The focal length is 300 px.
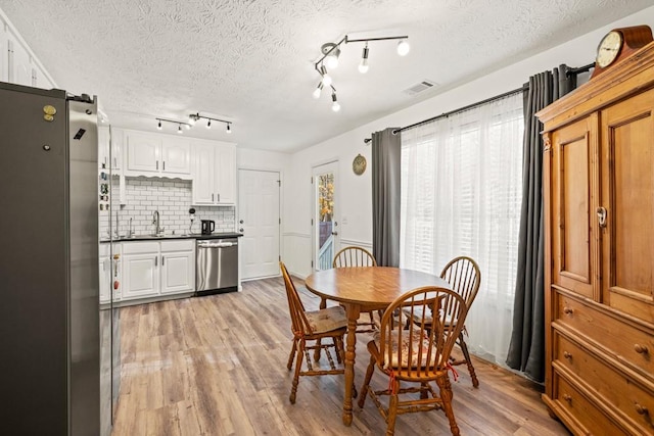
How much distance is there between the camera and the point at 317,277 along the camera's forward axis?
2428mm

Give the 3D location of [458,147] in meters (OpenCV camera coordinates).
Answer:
(1.24, -0.67, 2.82)

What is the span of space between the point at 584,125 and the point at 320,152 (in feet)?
13.0

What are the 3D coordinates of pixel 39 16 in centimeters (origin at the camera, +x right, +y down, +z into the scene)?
(-177, -124, 184)

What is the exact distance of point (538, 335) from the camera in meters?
2.11

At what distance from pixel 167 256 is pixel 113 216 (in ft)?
9.22

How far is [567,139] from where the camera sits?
68.2 inches

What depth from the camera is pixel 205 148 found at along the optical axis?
16.2ft

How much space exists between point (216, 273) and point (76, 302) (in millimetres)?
3510

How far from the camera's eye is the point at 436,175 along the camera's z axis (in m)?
3.02

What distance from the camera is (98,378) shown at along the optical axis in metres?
1.45

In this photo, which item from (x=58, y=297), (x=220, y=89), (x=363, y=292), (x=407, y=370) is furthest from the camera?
(x=220, y=89)

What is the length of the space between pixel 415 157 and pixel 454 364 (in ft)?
6.82

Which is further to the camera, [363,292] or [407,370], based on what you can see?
[363,292]

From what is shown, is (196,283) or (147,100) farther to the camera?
(196,283)

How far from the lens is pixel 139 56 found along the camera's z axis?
7.61ft

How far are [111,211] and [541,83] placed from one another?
119 inches

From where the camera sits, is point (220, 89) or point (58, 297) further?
point (220, 89)

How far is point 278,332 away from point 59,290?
2278mm

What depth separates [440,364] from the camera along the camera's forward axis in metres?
1.64

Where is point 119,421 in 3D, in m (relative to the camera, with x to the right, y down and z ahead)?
(-1.28, 1.25, 1.84)

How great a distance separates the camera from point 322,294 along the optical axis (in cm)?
193

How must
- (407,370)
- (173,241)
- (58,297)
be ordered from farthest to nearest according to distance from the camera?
(173,241), (407,370), (58,297)
